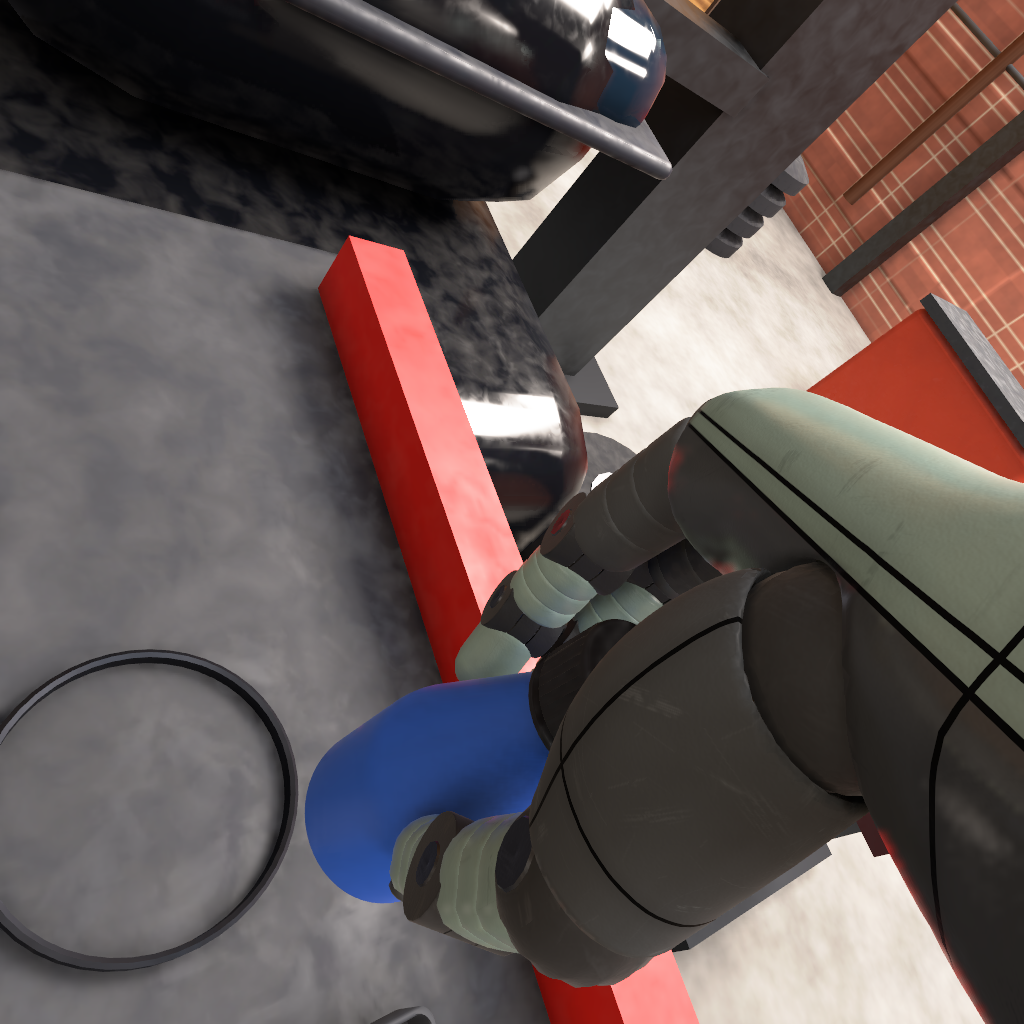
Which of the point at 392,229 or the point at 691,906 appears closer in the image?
the point at 691,906

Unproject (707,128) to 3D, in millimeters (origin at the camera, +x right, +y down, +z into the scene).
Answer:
(441, -866, 1691)

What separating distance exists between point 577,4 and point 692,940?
1.685m

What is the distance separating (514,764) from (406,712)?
0.041m

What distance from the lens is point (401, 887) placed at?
165mm

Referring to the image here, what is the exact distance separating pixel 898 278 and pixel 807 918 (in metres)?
4.385

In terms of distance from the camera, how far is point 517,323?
1212 mm

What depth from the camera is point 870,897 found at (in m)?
2.080

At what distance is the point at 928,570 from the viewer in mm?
77

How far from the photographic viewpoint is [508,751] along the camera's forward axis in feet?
0.558

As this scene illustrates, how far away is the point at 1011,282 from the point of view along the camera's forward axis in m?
4.473

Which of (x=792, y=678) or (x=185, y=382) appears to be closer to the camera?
(x=792, y=678)

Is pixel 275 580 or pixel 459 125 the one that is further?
pixel 459 125

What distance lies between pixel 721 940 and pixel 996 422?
233.9cm

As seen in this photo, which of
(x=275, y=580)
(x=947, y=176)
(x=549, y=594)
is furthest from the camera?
(x=947, y=176)

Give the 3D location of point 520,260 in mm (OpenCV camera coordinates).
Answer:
(24, -724, 2157)

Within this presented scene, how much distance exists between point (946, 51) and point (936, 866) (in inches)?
241.83

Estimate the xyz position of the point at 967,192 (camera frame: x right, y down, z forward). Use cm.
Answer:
(279.5, -196.1, 459.8)

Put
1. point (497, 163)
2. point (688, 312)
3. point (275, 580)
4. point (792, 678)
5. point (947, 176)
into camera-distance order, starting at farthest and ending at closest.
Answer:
point (947, 176)
point (688, 312)
point (497, 163)
point (275, 580)
point (792, 678)

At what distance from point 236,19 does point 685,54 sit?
103.5 centimetres

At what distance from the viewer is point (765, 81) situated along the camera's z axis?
63.45 inches

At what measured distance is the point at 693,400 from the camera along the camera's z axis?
118.95 inches

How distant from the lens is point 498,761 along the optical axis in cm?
17.1
